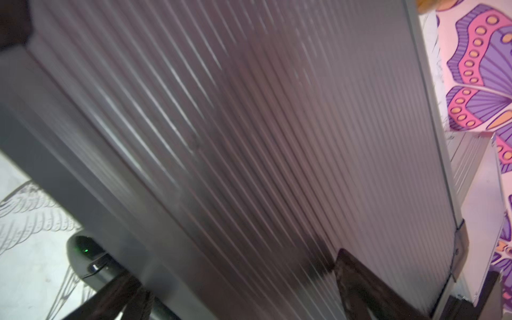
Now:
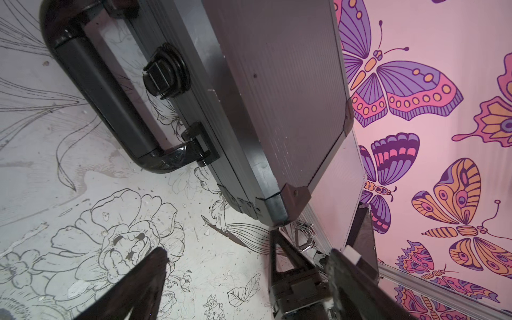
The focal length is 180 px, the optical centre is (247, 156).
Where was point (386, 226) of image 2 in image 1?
out of view
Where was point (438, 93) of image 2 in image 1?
out of view
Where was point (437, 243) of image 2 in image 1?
out of view
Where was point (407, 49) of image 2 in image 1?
out of view
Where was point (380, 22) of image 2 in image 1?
out of view
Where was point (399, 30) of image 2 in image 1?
out of view
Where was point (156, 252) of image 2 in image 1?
on the gripper
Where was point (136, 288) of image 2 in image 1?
on the gripper
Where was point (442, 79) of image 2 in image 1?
out of view
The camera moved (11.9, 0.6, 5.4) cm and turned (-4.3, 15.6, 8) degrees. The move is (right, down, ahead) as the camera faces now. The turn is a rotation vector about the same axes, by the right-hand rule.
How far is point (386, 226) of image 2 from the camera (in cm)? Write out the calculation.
Match in image 1: out of view, so can't triangulate
Depth: about 57.8 cm
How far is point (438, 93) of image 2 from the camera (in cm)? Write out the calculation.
Match in image 1: out of view, so can't triangulate
Depth: about 32.7 cm
